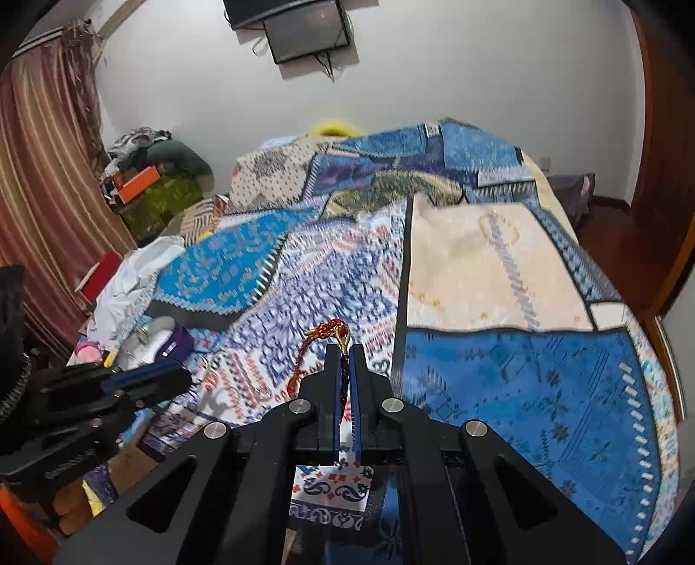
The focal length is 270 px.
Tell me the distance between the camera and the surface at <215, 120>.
~129.2 cm
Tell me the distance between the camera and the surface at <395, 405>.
~7.8 cm
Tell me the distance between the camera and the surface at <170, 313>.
~30.6 cm
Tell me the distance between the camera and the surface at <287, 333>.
~18.9 cm
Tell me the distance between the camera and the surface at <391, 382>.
~14.8 cm
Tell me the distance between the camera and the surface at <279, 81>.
~110.6 cm
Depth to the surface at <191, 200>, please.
~155.7 cm
